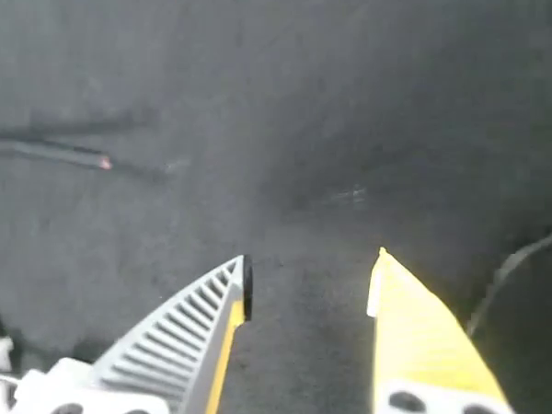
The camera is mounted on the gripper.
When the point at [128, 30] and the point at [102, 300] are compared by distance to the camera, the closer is the point at [128, 30].
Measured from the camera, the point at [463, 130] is 14 centimeters away.
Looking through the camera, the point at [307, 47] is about 14 centimeters away.
